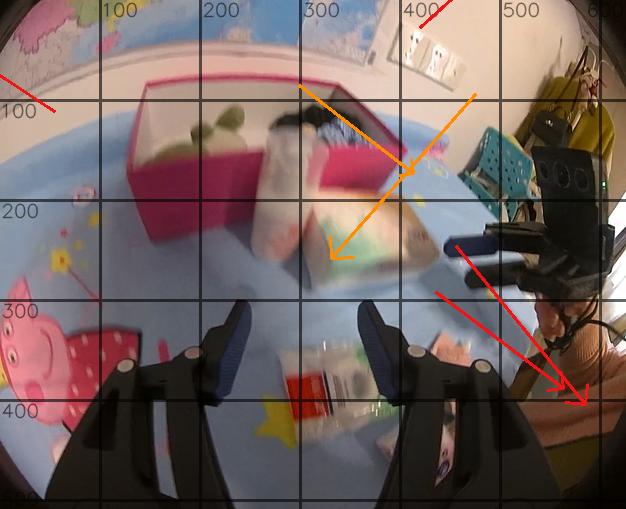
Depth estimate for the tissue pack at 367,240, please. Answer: roughly 0.192 metres
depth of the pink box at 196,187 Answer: roughly 0.172 metres
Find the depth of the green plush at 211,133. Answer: roughly 0.205 metres
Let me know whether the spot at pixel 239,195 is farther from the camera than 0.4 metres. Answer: no
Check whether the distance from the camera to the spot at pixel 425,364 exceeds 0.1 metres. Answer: no
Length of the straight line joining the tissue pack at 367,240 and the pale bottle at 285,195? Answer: roughly 0.076 metres
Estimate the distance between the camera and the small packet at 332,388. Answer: roughly 0.160 metres
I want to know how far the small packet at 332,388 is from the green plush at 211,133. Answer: roughly 0.249 metres
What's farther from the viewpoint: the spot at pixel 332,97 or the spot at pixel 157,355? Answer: the spot at pixel 332,97
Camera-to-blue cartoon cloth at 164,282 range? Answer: roughly 0.181 metres
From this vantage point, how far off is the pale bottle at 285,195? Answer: roughly 0.167 metres
